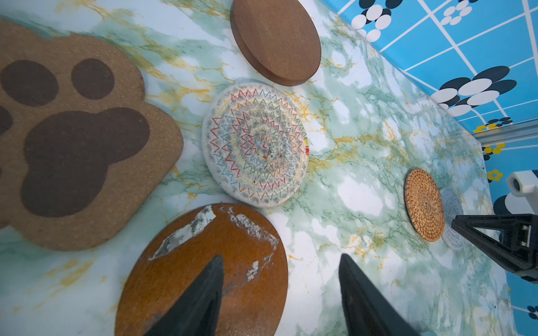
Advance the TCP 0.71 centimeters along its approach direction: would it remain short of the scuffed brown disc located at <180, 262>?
yes
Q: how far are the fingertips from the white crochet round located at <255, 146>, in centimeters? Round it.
That's about 9 centimeters.
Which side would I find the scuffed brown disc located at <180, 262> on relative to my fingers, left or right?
Pretty sure it's left.
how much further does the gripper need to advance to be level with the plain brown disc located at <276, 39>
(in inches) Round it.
About 6 inches along the axis.
